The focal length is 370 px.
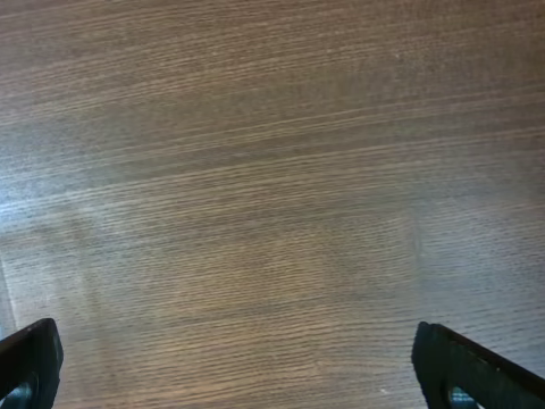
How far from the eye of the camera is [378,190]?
253mm

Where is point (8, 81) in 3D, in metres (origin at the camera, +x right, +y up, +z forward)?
(-0.187, 0.088, 0.246)

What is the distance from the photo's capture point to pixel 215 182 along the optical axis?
0.248 metres

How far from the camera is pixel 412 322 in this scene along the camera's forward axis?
24.8 cm

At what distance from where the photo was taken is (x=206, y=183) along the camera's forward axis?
9.76 inches

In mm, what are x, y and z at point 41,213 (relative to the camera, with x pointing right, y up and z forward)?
(-159, -6, 242)

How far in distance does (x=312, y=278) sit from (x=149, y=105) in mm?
163

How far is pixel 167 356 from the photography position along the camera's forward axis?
240mm

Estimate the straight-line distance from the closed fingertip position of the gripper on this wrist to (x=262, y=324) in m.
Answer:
0.156

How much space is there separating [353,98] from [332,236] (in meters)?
0.096

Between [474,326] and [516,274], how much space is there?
0.146 ft

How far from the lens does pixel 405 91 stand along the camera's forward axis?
257 mm

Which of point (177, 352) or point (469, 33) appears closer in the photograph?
point (177, 352)

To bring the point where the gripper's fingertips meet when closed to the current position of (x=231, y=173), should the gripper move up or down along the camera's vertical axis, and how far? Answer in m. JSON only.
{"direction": "up", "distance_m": 0.056}

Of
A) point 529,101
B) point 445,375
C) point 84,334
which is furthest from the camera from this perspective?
point 529,101

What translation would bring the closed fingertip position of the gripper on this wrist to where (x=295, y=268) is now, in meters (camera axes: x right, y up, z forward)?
(0.022, -0.008, 0.152)

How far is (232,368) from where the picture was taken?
0.242 meters

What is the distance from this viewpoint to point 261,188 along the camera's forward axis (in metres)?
0.249

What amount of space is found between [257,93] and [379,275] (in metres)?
0.148

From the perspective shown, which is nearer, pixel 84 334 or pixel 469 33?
pixel 84 334

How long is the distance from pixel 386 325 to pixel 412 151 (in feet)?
0.384

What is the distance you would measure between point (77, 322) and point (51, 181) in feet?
0.321

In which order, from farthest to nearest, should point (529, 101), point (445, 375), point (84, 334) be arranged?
point (529, 101) > point (84, 334) > point (445, 375)

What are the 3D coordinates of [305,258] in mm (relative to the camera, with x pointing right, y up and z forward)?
(22, -36, 248)

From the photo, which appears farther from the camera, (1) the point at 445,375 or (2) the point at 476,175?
(2) the point at 476,175

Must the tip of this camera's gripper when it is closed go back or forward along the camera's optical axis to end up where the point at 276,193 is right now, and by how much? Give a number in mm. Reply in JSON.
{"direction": "forward", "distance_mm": 155}

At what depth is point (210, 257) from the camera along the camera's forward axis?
9.66 inches
